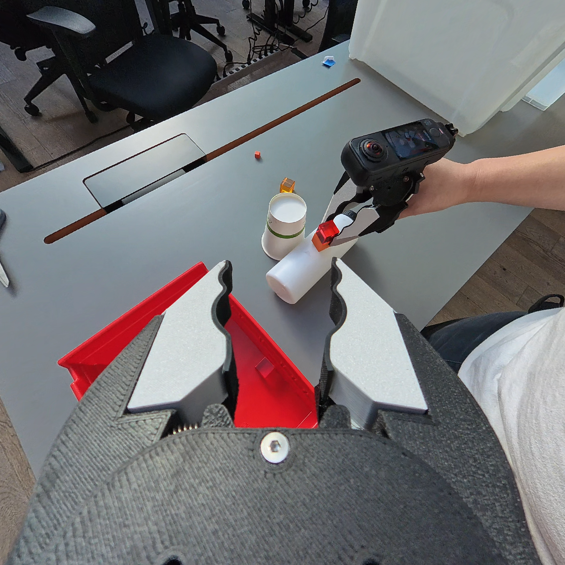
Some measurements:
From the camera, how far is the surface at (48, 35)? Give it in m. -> Depth: 0.89m.
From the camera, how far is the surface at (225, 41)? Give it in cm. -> Roughly 207cm from the viewpoint.
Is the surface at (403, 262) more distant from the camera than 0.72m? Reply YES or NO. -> NO
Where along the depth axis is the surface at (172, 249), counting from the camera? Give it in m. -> It's roughly 0.47m from the lens.
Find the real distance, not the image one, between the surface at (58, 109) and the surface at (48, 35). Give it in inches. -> 41in
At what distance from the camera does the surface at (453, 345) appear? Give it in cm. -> Maybe 38cm.
